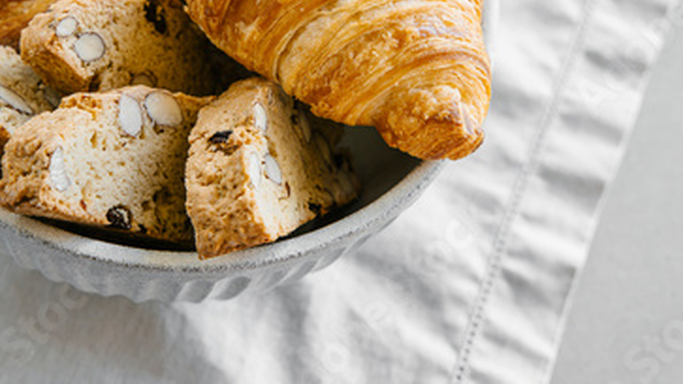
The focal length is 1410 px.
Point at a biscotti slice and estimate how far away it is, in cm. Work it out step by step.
Position in the image: (106, 162)
Edges: (2, 172), (187, 153)
Apparent span = √((187 − 2)² + (172 − 153)²) = 186 px
Real span ≈ 5.9 cm
Distance from the camera = focal length × real span ÷ apparent span = 1410 × 5.9 ÷ 186 = 44.7 cm
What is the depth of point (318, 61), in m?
0.442
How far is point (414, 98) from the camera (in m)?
0.441
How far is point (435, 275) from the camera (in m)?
0.571
